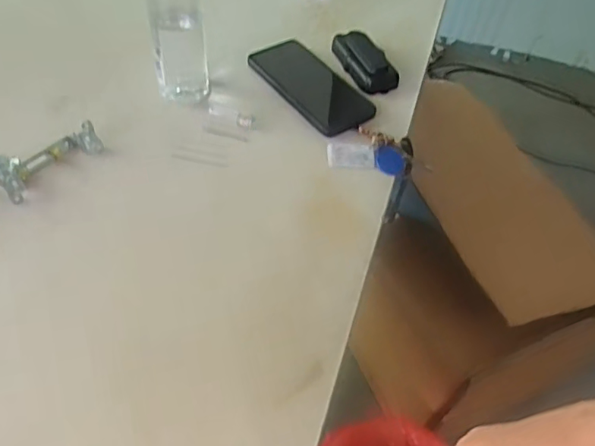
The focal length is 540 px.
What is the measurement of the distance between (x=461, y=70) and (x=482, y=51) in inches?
6.96

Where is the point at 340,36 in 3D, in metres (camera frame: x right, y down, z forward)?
(0.055, -0.239, 0.690)

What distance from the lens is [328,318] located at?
1.500ft

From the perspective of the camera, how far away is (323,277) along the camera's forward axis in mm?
479

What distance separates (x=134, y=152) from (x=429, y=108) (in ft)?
2.450

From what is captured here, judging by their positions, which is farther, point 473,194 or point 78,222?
point 473,194

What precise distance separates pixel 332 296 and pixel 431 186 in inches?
29.52

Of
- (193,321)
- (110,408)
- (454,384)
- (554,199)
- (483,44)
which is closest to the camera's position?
(110,408)

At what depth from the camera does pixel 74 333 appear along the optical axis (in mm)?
434

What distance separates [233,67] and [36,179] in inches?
10.31

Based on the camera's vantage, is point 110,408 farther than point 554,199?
No

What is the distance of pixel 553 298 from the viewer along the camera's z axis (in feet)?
3.387

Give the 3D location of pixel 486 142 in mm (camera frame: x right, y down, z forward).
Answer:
(376, -159, 1075)

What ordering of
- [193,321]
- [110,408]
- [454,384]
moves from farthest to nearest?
[454,384] → [193,321] → [110,408]

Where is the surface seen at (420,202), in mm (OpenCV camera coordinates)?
(206, -35, 905)

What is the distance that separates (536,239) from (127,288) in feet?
2.747

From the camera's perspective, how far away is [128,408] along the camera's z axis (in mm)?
405

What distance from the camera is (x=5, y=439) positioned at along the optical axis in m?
0.379

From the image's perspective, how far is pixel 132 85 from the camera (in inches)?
24.67

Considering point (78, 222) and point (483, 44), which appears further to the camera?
point (483, 44)

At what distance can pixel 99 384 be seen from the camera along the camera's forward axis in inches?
16.26

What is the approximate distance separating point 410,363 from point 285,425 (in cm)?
61.8

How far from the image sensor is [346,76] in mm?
664
